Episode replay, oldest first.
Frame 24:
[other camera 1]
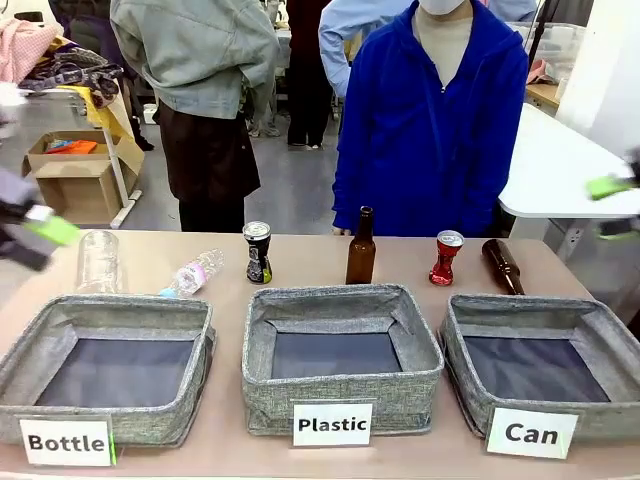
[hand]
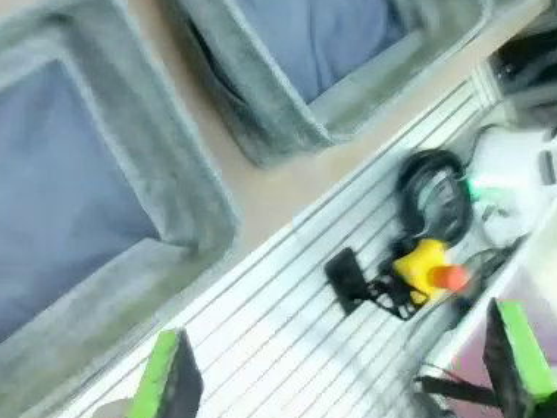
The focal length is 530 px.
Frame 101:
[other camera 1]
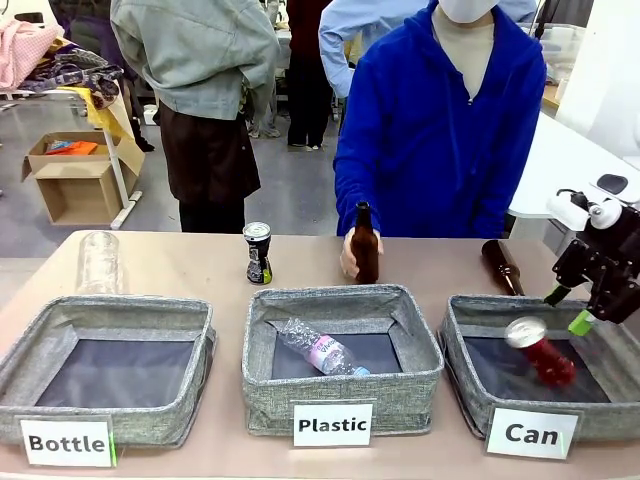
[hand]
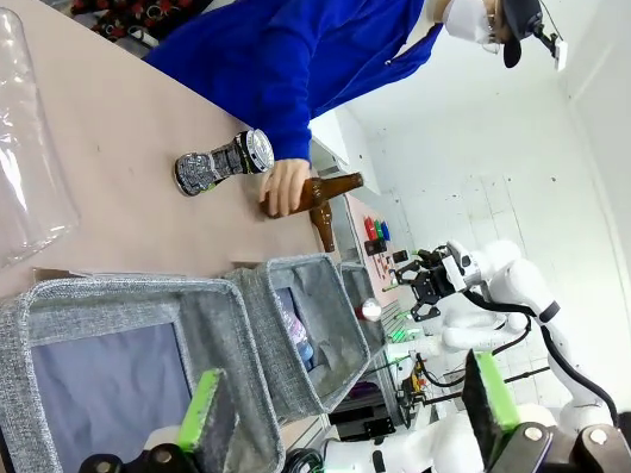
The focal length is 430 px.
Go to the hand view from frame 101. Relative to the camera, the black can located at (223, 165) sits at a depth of 21.6 inches.
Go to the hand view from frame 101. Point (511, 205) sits 121.0 inches from the camera.
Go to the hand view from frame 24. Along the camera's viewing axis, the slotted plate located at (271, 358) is 25.5 inches out.
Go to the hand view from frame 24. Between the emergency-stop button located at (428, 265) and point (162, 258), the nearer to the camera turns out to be point (162, 258).
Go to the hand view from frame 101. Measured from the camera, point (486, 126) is 126.0 inches away.
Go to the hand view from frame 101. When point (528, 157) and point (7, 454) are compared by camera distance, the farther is point (528, 157).
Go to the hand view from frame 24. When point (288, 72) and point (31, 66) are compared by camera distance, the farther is point (288, 72).
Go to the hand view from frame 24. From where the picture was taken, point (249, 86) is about 16.0 inches away.
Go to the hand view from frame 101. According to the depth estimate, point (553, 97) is 118.5 inches from the camera.
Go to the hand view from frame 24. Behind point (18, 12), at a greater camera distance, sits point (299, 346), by 14.8 inches.
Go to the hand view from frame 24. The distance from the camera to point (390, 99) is 17.3 inches.
